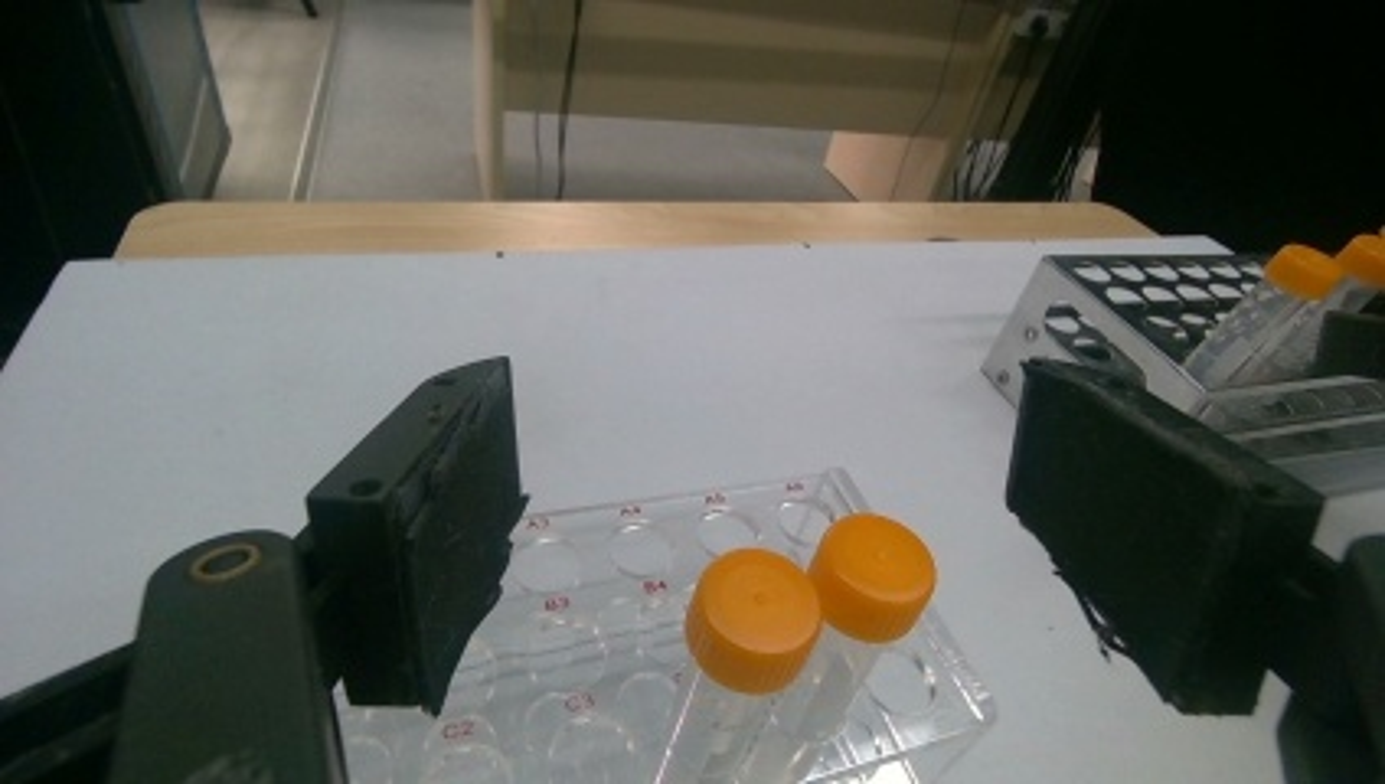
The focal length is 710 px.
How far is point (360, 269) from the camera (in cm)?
36.7
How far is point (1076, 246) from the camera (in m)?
0.557
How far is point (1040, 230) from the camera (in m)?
0.604
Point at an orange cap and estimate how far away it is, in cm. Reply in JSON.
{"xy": [873, 573], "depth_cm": 12.0}
